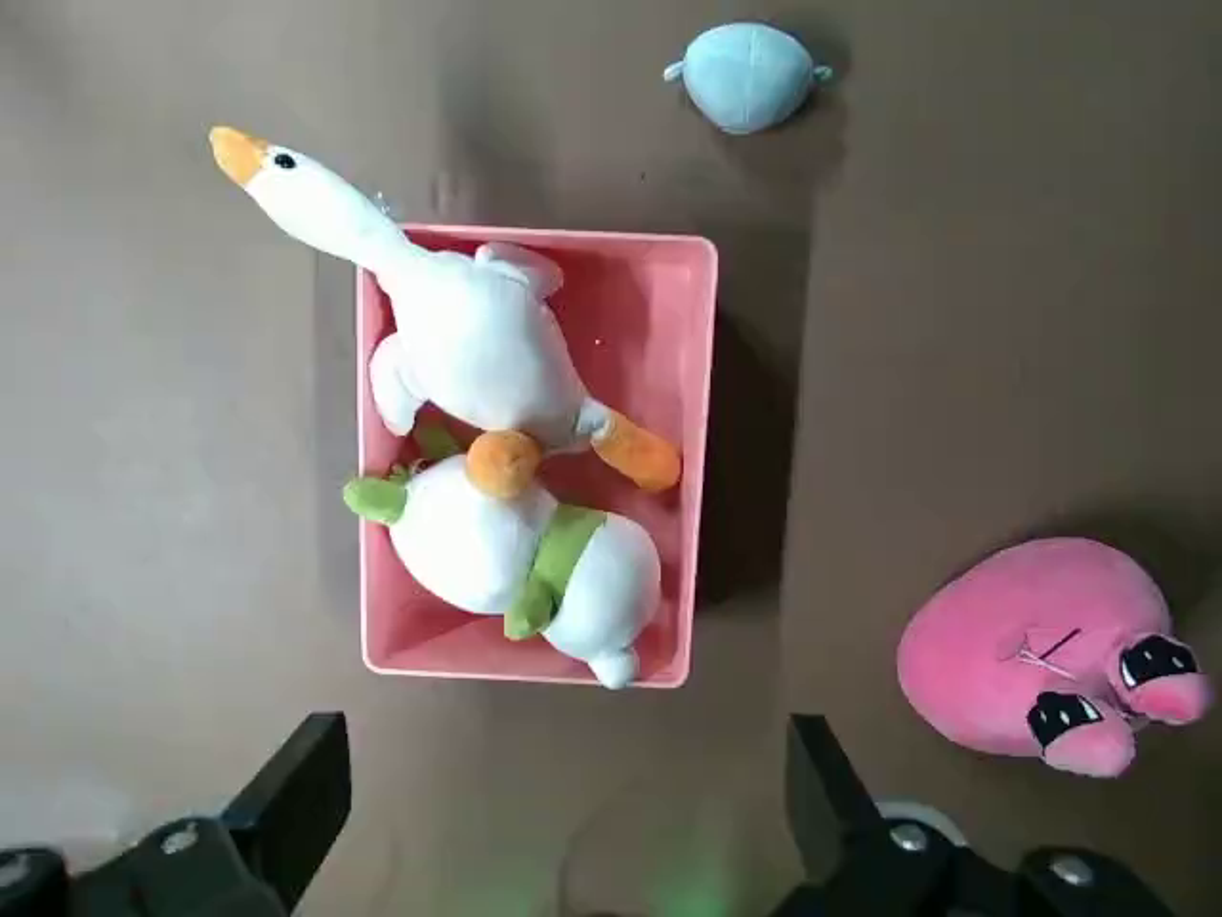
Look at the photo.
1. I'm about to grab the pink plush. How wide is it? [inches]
7 in
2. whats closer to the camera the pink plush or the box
the pink plush
